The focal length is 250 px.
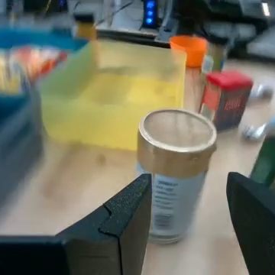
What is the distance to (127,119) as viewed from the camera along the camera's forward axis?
0.977 feet

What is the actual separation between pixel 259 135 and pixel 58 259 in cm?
38.2

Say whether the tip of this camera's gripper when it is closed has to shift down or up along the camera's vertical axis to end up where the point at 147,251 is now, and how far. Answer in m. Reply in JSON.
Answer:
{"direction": "down", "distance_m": 0.083}

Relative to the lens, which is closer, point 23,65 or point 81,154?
point 81,154

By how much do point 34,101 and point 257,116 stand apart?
35.6cm

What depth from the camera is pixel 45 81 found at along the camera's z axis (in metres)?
0.34

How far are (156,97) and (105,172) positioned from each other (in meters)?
0.21

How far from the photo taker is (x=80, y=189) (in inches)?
10.90

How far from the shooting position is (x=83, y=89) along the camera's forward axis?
46.7cm

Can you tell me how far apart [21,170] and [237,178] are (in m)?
0.24

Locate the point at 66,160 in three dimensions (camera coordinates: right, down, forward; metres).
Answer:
(-0.085, 0.029, 0.314)

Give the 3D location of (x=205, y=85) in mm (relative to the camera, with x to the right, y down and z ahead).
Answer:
(102, -76, 358)

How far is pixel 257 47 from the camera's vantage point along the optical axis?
72.2cm

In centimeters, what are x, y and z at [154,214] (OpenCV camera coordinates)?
(1.5, 6.5, 20.5)

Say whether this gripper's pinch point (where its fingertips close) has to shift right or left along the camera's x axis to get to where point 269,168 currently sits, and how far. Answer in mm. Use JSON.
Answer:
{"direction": "right", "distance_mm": 109}

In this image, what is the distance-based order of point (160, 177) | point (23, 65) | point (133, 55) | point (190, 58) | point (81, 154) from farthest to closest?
point (190, 58) → point (133, 55) → point (23, 65) → point (81, 154) → point (160, 177)

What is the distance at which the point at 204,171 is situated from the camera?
0.18 metres

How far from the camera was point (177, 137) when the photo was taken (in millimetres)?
176

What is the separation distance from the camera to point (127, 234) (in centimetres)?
6.6

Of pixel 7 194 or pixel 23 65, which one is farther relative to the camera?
pixel 23 65

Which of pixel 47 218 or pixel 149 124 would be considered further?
pixel 47 218

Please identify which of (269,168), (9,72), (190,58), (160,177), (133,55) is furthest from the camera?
(190,58)

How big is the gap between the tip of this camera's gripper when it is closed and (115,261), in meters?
0.06

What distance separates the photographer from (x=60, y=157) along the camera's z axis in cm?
31.9

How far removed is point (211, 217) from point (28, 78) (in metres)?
0.35

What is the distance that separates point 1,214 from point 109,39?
57.9 centimetres

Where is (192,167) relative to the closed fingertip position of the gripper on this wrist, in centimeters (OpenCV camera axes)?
(1.5, 0.1, 6.1)
